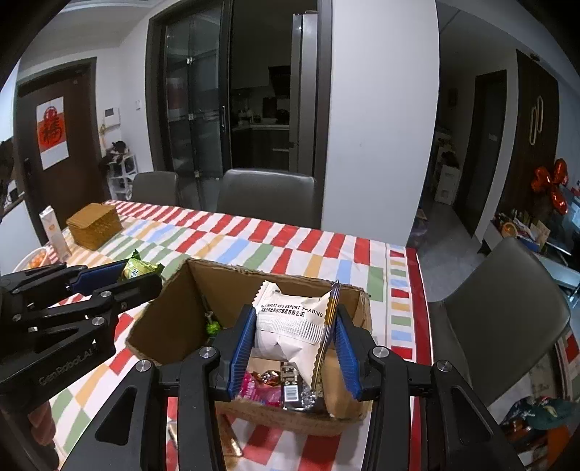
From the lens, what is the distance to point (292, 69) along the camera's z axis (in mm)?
1156

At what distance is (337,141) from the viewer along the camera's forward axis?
1.141 meters

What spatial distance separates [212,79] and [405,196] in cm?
155.6

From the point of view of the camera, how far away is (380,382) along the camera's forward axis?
2.47 inches

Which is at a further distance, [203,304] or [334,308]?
[203,304]

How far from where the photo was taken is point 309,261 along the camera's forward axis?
0.516 metres

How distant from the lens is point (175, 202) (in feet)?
2.597

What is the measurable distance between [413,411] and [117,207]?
1242 millimetres

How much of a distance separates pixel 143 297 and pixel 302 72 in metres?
1.551

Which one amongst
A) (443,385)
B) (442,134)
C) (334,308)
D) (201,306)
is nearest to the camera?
(443,385)

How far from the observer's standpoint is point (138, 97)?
50.68 inches

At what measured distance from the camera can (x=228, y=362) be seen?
0.072m

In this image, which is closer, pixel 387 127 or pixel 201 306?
pixel 201 306

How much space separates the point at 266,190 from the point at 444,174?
10.058ft

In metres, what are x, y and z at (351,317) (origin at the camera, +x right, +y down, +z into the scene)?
(0.074, 0.085, 0.265)

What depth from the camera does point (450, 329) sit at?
595 millimetres

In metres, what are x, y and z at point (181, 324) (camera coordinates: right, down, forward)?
(-0.151, 0.102, 0.266)

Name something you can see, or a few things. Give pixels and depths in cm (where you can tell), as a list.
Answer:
- green packet (139, 268): 13.7 cm
- small carton (55, 232)
- white snack packet (286, 325): 9.5 cm
